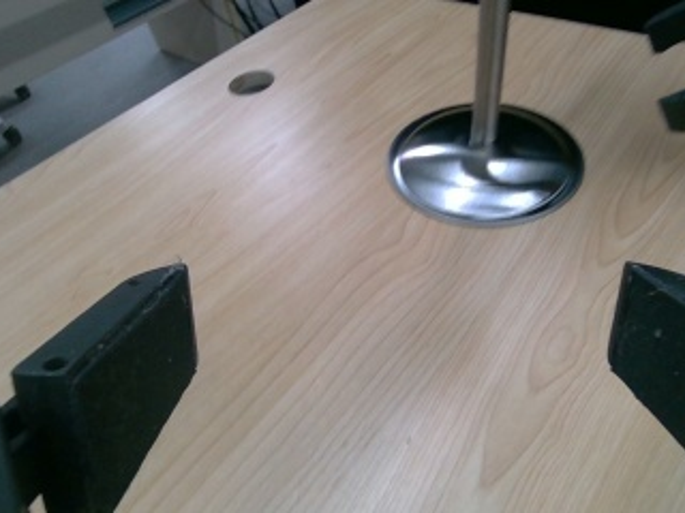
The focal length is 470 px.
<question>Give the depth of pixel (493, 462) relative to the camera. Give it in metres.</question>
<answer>0.22 m</answer>
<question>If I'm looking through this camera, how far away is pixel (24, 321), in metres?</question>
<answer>0.32 m</answer>
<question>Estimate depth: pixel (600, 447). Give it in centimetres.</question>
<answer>22 cm</answer>
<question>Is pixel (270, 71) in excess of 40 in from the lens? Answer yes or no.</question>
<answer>No</answer>
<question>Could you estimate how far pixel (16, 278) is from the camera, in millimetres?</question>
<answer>349 mm</answer>
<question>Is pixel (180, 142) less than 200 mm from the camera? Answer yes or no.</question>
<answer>No</answer>
